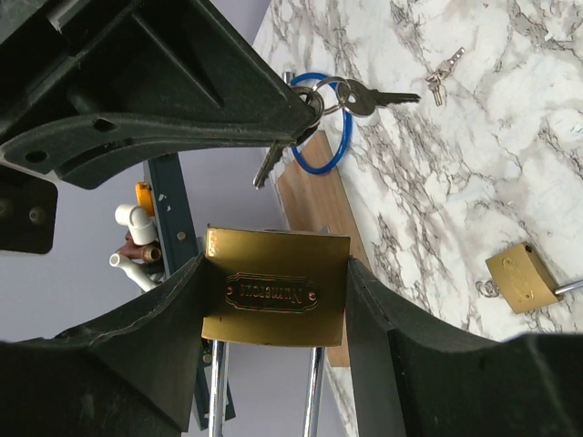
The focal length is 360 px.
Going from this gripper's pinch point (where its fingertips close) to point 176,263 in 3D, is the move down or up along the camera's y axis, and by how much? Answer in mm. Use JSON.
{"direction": "down", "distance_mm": 35}

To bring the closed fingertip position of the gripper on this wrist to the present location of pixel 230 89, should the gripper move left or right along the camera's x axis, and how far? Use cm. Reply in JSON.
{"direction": "left", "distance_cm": 1.8}

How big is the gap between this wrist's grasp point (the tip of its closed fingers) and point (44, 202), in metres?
0.134

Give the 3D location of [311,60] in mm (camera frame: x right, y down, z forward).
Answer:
(35, -314, 686)

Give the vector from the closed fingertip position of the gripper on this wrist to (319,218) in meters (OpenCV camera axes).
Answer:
(0.057, -0.027, 0.571)

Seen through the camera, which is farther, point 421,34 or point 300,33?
point 300,33

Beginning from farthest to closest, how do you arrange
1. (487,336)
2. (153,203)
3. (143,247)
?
(143,247) → (153,203) → (487,336)

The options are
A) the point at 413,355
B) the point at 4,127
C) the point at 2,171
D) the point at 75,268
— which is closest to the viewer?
the point at 413,355

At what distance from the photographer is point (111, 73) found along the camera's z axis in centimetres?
14.3

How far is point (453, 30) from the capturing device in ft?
1.389

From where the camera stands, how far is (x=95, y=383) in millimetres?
59

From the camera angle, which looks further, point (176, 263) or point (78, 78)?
point (176, 263)

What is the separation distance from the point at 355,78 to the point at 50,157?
1.730 ft

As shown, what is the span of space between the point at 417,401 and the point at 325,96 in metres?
0.667

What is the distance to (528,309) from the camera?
14.86 inches

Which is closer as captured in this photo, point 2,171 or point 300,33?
point 2,171

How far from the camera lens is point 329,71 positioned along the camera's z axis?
2.114 ft

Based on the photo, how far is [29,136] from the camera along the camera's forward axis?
13.3 cm

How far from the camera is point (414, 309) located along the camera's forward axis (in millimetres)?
91

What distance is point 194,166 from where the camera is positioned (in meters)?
0.863

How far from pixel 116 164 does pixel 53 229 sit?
0.059 metres

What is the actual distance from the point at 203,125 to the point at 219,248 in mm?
48

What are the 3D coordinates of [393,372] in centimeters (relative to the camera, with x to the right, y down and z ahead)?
(2.0, 3.1, 7.3)

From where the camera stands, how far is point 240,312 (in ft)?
0.455

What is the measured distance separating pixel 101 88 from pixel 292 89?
0.078m

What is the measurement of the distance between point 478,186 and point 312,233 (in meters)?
0.355

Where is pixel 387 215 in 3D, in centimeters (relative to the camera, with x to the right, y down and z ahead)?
(14.8, -1.2, 56.4)
